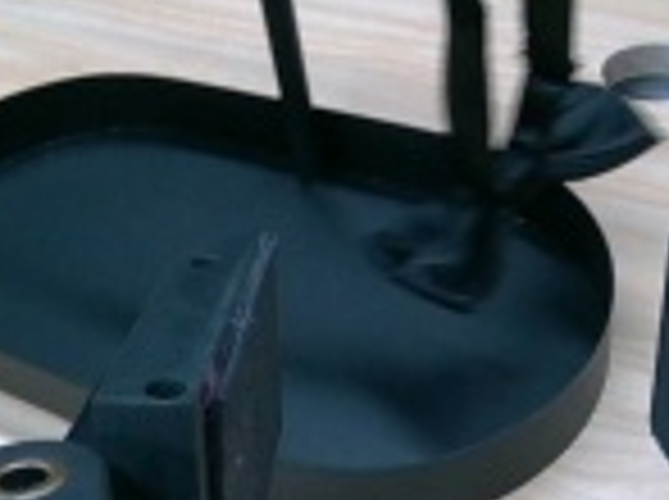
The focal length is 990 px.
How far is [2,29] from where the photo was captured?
56.5cm

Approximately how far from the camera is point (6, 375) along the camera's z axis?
1.096ft

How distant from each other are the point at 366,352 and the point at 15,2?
1.202 ft

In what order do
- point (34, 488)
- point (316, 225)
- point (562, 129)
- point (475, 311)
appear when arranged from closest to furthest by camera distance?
1. point (34, 488)
2. point (562, 129)
3. point (475, 311)
4. point (316, 225)

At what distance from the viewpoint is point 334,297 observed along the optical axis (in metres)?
0.36

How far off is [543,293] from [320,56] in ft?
0.67

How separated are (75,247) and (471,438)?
0.611 ft

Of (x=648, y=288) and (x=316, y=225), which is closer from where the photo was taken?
(x=648, y=288)

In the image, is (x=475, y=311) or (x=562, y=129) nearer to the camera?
(x=562, y=129)

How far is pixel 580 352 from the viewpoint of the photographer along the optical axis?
1.054ft

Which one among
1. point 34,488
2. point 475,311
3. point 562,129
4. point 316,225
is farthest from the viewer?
point 316,225

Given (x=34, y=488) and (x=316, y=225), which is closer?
(x=34, y=488)

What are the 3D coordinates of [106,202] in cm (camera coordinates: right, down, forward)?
(-9.5, -2.0, 42.2)

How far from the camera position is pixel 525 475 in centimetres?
28.6

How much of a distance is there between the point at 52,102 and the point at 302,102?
13.3 cm

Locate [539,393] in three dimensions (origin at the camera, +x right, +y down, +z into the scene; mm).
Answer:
(65, 46, 311)

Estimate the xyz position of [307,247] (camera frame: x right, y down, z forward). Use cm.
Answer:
(-1.0, -0.1, 38.1)

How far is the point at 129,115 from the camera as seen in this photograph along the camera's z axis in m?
0.46

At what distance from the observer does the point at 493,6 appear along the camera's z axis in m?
0.51

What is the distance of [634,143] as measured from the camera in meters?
0.30

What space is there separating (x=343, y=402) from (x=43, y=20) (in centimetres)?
34.7

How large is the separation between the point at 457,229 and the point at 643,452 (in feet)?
0.29

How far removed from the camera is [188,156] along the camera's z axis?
0.44 meters
